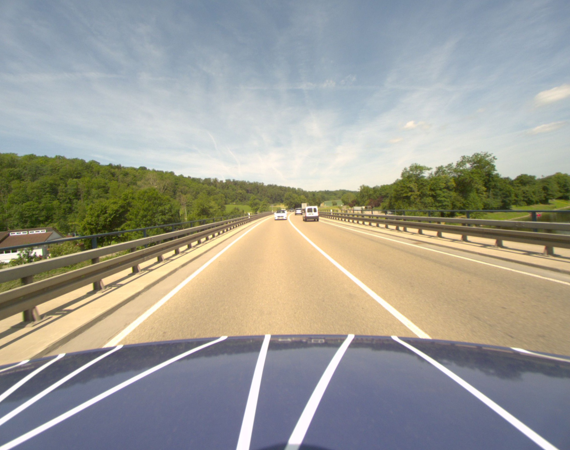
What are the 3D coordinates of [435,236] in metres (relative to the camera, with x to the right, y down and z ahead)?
(6.68, 0.48, 11.62)

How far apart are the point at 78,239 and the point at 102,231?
37.0ft

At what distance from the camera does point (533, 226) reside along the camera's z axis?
7.81 meters

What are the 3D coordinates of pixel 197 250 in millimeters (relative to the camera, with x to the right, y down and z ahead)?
(-3717, 1076, 10185)

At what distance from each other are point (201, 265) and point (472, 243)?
946 cm

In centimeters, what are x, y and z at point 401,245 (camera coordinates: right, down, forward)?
(473, 83, 1056)

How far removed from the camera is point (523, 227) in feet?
23.5

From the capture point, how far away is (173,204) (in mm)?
45966

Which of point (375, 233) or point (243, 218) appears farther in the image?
point (243, 218)

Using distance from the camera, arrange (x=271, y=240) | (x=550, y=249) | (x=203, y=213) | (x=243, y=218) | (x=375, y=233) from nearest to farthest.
(x=550, y=249)
(x=271, y=240)
(x=375, y=233)
(x=243, y=218)
(x=203, y=213)

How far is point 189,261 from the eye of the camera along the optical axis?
8.03 m

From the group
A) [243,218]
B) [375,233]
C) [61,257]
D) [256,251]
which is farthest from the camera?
[61,257]

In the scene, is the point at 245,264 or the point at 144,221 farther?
the point at 144,221

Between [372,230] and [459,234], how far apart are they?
22.6 ft

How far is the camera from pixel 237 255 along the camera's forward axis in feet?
29.8

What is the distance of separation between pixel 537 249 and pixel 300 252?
6360mm

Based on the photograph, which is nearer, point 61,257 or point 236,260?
point 236,260

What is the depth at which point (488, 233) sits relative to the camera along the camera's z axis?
7.88m

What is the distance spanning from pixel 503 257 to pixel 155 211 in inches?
1867

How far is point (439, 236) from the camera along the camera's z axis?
10.6 m

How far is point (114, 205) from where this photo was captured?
58.5m

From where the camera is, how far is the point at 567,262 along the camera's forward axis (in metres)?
6.44

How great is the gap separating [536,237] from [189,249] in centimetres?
1140
